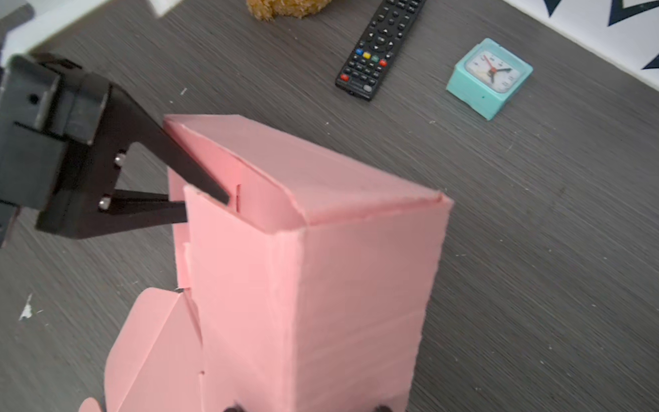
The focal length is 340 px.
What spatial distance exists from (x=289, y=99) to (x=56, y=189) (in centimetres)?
26.7

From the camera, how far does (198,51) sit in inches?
15.56

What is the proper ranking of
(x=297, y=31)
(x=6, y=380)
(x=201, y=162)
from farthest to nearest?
(x=297, y=31) > (x=6, y=380) > (x=201, y=162)

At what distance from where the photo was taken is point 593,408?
0.879ft

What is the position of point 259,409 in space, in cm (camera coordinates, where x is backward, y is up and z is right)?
(-7.9, -4.7, -1.7)

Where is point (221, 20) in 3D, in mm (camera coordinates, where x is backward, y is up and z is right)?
(-418, 210, -134)

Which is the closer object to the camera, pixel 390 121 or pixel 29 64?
pixel 29 64

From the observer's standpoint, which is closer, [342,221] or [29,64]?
[342,221]

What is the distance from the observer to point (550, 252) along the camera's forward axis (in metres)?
0.321

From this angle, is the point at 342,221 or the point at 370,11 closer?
the point at 342,221

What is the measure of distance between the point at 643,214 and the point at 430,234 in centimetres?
38.2

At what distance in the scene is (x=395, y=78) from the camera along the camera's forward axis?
0.397 m

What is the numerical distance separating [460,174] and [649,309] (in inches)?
7.51

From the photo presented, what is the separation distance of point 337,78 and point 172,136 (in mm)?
241

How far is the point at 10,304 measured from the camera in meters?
0.264

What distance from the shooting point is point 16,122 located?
10.9cm

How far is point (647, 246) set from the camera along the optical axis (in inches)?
13.06

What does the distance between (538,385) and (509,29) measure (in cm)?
38.1

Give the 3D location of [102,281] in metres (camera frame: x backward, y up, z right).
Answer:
(-0.278, -0.062, -0.199)

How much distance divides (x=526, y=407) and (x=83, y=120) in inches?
13.16

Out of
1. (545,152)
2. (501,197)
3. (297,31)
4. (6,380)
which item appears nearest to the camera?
(6,380)

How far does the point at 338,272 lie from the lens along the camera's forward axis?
0.230 feet

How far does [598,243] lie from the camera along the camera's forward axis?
33.0 centimetres
